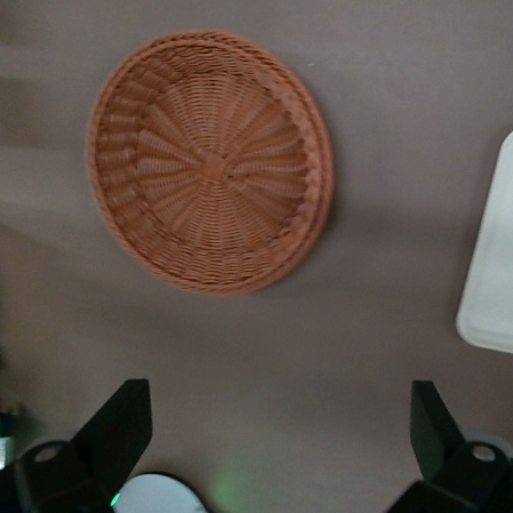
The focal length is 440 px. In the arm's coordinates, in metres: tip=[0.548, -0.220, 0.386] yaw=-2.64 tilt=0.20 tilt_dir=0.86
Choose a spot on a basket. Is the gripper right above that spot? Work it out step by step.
Basket: at (211, 159)
Where the gripper would land: (365, 213)
Error right in the picture ~ -0.180 m
Error up in the picture ~ 0.065 m
Picture right, in the arm's axes = (cos(yaw), sin(yaw)) = (cos(-2.64), sin(-2.64)) = (-0.877, -0.481)
Picture up, in the arm's axes = (-sin(yaw), cos(yaw)) = (0.481, -0.877)
Move = error right * picture right + error up * picture up = -0.180 * (-0.877, -0.481) + 0.065 * (0.481, -0.877) = (0.189, 0.030) m
Target = tip + move = (0.548, -0.220) + (0.189, 0.030) = (0.737, -0.190) m
Length of the move = sqrt(0.189**2 + 0.030**2) = 0.191 m
Lined up (within 0.02 m)? 0.191 >= 0.02, so no
